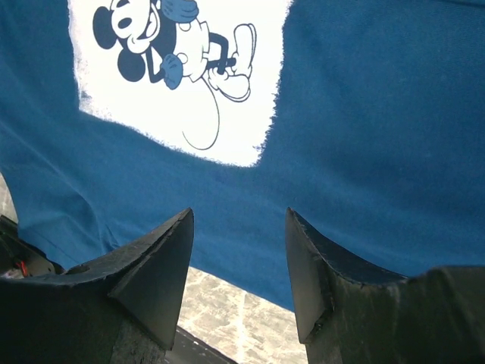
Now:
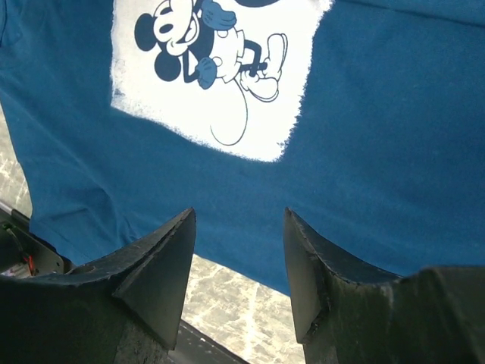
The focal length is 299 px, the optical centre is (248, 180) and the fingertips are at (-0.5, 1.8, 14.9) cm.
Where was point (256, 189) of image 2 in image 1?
[235, 196]
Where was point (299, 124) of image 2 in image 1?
[275, 126]
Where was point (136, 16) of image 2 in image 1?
[92, 10]
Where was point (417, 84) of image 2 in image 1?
[405, 78]
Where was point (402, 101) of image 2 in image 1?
[388, 97]
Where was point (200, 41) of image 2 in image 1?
[162, 36]
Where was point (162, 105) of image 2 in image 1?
[131, 107]
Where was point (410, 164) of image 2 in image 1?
[399, 168]
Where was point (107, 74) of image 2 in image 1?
[71, 76]
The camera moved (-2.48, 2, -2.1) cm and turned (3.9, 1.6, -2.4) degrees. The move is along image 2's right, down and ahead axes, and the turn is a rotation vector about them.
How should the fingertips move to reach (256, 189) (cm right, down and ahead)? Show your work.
In image 1: (235, 196)
Lens distortion: small
Without the rotation = (235, 196) rotated by (-3.9, -1.6, 2.4) degrees = (225, 216)
Parallax in x = 225 - 256 = -31 px
Pixels from centre = 225 - 248 = -23 px
Depth = (focal length · move right - pixels from centre · move ahead) / parallax = (299 · (-2.48) - (-23) · (-2.1)) / (-31) = (-741.52 - 48.3) / (-31) = -789.82 / (-31) = 25.5 cm
Right of the camera = (x - centre x) · depth / focal length = (256 - 248) · 25.5 / 299 = 0.7 cm
Down from the camera = (y - centre y) · depth / focal length = (189 - 180) · 25.5 / 299 = 0.8 cm
From the fingertips = (right, down, depth) - fingertips = (0.7, 0.8, 25.5) - (-0.5, 1.8, 14.9) = (1.2, -1.0, 10.6) cm
If I closed now, would that point be between the fingertips? no
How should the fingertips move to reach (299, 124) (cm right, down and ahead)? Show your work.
In image 1: (275, 126)
Lens distortion: small
Without the rotation = (275, 126) rotated by (-3.9, -1.6, 2.4) degrees = (268, 148)
Parallax in x = 268 - 299 = -31 px
Pixels from centre = 268 - 248 = 20 px
Depth = (focal length · move right - pixels from centre · move ahead) / parallax = (299 · (-2.48) - 20 · (-2.1)) / (-31) = (-741.52 - (-42)) / (-31) = -699.52 / (-31) = 22.6 cm
Right of the camera = (x - centre x) · depth / focal length = (299 - 248) · 22.6 / 299 = 3.9 cm
Down from the camera = (y - centre y) · depth / focal length = (124 - 180) · 22.6 / 299 = -4.2 cm
From the fingertips = (right, down, depth) - fingertips = (3.9, -4.2, 22.6) - (-0.5, 1.8, 14.9) = (4.4, -6.0, 7.7) cm
If I closed now, would that point be between the fingertips? no
